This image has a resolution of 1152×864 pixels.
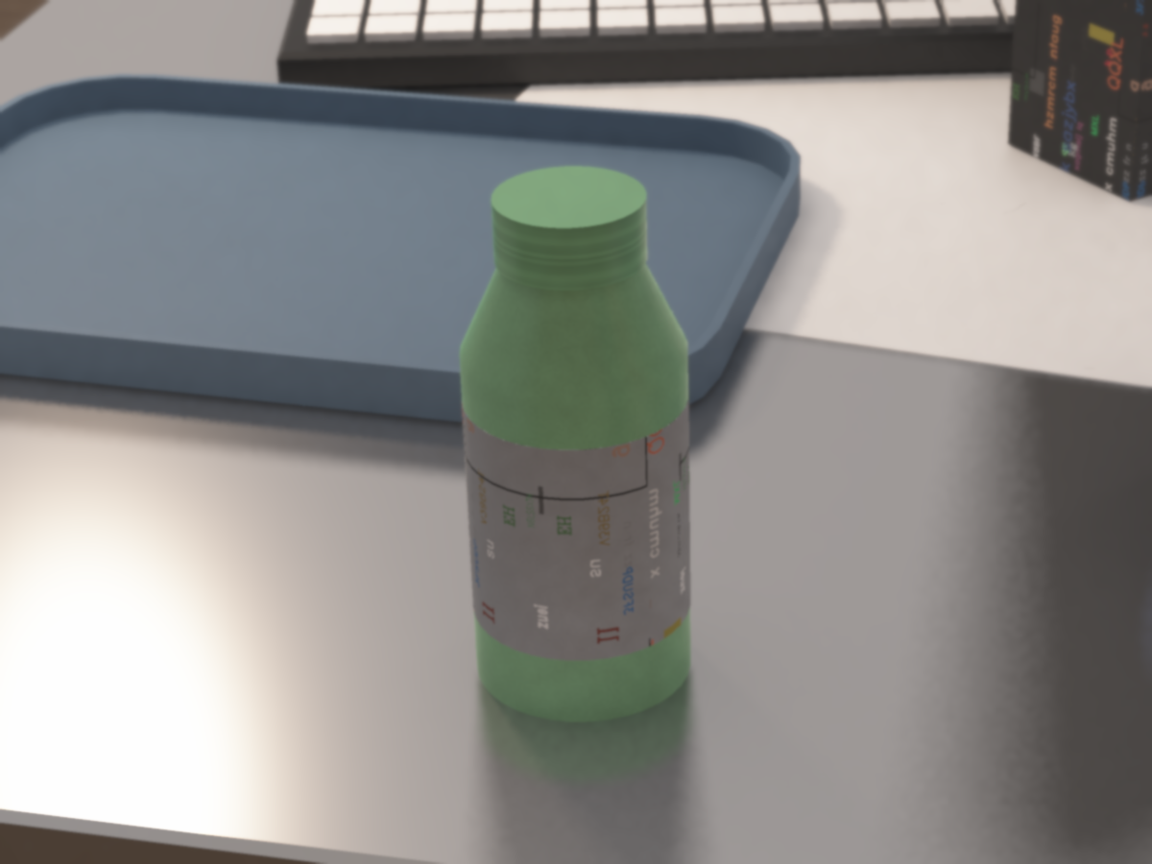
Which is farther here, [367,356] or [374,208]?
[374,208]

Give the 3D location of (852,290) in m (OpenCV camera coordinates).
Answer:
(0.075, -0.038, 0.709)

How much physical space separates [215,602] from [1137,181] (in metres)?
0.317

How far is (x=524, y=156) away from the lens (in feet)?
2.597

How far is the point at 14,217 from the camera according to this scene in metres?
0.762

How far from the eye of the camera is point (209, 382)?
0.663m

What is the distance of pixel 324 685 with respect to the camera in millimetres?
548

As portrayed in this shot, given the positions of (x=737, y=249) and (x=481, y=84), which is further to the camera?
(x=481, y=84)

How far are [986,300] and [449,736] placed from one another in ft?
0.781

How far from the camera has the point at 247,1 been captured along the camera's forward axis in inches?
36.86

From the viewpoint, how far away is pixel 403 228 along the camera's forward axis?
0.746m

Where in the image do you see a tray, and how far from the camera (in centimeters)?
(337, 231), 74.6 centimeters

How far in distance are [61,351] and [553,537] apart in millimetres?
207

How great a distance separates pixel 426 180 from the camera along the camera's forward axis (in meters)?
0.777

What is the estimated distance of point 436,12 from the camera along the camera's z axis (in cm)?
86.8

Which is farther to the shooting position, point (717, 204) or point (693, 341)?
point (717, 204)

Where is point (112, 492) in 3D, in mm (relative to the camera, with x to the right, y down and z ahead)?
(-111, 14, 624)

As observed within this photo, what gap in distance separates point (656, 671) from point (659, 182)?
0.871ft
